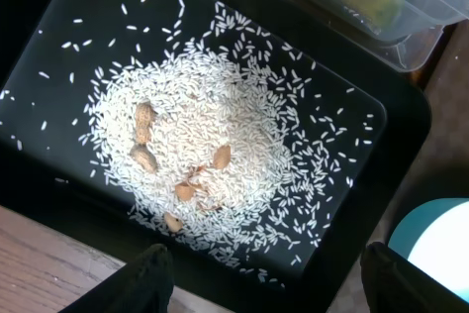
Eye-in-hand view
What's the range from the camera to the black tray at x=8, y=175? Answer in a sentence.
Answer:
The distance between the lens and the black tray at x=8, y=175 is 21.0 centimeters.
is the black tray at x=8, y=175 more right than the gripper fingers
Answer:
no
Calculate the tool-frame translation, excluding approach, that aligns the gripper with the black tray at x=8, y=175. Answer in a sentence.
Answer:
Aligning the claw with the black tray at x=8, y=175 in the gripper's own frame takes 16.8 centimeters to the left and 3.7 centimeters down.
